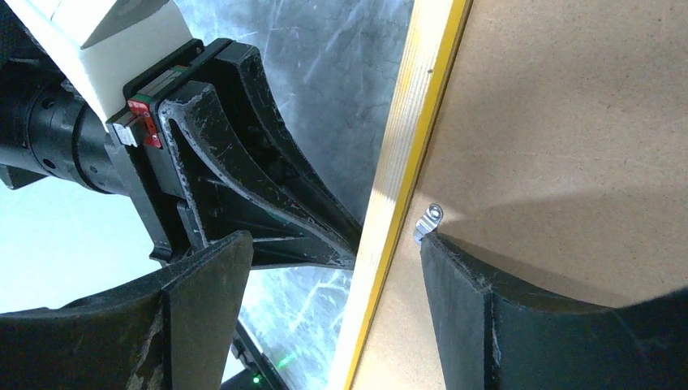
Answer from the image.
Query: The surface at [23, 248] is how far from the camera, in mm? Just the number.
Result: 452
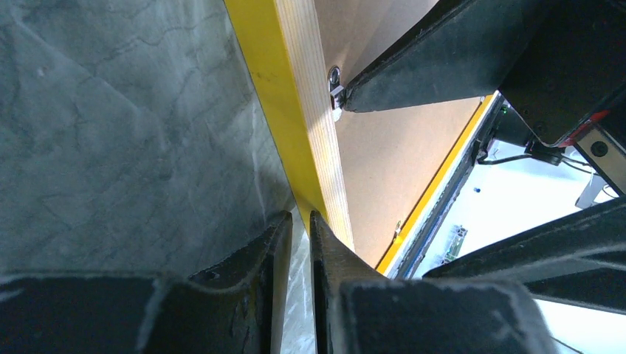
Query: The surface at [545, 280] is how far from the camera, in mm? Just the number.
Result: 91
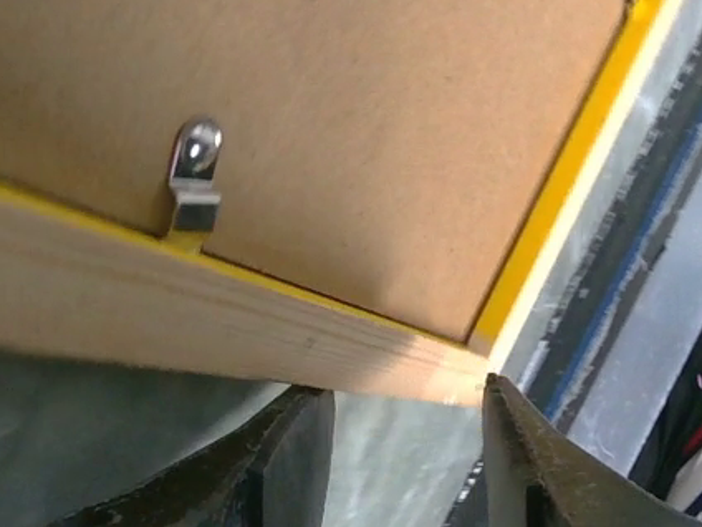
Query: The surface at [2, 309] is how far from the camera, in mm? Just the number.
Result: 84
